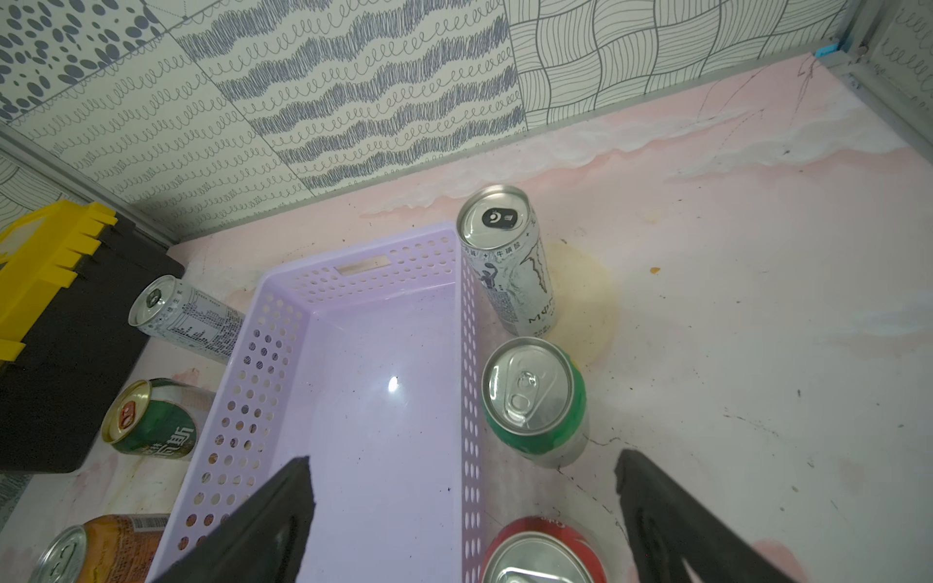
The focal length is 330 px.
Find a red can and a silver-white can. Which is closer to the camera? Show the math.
Red can: at (539, 547), depth ≈ 15.6 cm
Silver-white can: at (497, 221), depth ≈ 22.4 cm
Comparison: 15.6 < 22.4
Closer to the camera: red can
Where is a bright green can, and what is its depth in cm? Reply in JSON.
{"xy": [157, 416], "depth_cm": 30.4}
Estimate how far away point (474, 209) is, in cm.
23.8
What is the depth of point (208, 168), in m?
0.591
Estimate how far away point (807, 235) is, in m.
0.289
